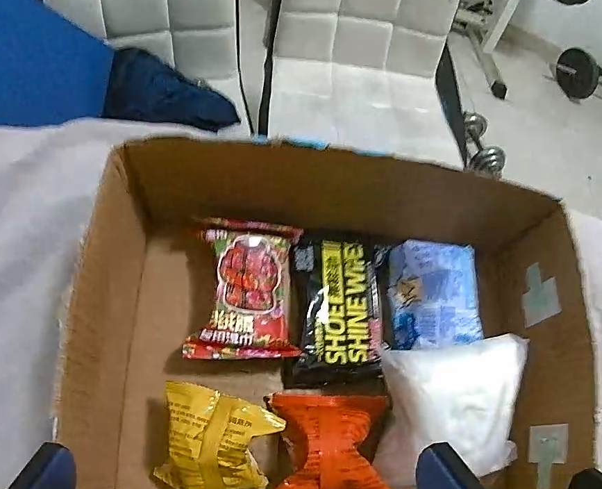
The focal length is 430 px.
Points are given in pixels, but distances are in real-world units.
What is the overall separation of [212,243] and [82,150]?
177 millimetres

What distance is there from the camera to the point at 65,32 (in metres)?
0.57

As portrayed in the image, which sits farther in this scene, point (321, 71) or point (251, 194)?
point (321, 71)

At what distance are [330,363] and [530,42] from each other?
2.47 metres

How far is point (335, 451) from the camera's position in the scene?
0.788 feet

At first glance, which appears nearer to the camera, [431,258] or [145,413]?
[145,413]

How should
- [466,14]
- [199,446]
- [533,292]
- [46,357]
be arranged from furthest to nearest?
[466,14] > [533,292] > [46,357] > [199,446]

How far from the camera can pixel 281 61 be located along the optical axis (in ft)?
2.98

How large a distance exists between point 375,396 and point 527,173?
1503mm

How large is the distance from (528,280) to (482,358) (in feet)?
0.35

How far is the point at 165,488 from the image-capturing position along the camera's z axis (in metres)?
0.25

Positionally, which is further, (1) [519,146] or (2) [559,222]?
(1) [519,146]

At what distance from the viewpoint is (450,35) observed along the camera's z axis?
1861 mm

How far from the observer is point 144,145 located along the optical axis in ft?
0.85

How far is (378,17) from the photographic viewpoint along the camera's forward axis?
83.8 cm

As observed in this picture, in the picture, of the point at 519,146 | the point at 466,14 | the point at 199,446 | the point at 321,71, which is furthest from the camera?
the point at 466,14

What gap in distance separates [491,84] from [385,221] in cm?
174.2

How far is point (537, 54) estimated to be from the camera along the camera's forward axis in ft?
6.58

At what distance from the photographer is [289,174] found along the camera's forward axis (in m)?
0.29

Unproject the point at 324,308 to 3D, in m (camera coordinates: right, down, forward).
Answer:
(0.018, 0.047, 0.314)

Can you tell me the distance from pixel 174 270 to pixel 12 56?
17.89 inches

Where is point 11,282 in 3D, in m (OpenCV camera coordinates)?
(-0.235, 0.023, 0.288)

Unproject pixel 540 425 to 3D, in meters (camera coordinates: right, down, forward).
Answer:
(0.189, 0.127, 0.267)
